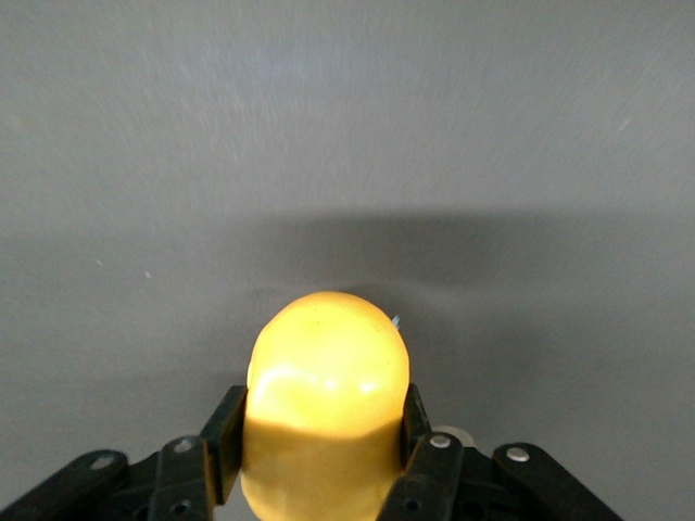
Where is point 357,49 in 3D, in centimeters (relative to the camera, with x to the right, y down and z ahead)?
(0.3, -8.1, 15.7)

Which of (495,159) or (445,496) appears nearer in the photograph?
(445,496)

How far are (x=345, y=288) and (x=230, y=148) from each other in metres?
0.07

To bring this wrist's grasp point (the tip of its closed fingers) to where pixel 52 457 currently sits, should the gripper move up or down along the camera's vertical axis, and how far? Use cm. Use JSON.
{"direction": "down", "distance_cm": 2.8}

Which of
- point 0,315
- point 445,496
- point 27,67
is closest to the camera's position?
point 445,496

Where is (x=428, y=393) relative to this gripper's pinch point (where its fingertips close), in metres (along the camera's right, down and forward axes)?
(0.045, -0.004, 0.026)

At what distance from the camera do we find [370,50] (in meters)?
0.16

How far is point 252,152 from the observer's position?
6.51 inches

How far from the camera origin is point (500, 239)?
17.5cm

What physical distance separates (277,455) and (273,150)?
111mm

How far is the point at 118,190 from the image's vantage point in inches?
6.62

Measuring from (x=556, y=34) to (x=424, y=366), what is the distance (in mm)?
143

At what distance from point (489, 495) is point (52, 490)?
103mm

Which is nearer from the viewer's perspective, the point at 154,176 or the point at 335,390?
the point at 335,390

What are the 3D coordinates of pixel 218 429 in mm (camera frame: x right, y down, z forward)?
(-40, 50, 127)

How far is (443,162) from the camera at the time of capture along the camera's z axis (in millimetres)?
167

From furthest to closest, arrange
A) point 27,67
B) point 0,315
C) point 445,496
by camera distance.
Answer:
point 0,315
point 27,67
point 445,496

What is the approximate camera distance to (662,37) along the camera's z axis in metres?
0.16

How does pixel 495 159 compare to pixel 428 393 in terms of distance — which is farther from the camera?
pixel 428 393

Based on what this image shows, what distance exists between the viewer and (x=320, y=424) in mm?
132

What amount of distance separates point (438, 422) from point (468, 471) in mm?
88

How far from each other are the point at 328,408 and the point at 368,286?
6.1cm

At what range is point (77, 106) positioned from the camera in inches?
6.32

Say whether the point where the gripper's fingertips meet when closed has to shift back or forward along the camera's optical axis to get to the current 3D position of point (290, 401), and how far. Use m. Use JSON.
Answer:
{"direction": "back", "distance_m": 0.031}

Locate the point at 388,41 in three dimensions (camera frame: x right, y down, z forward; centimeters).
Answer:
(1.4, -8.4, 15.7)

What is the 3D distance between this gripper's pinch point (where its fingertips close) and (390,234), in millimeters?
80

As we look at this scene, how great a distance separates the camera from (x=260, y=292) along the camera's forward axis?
178 millimetres
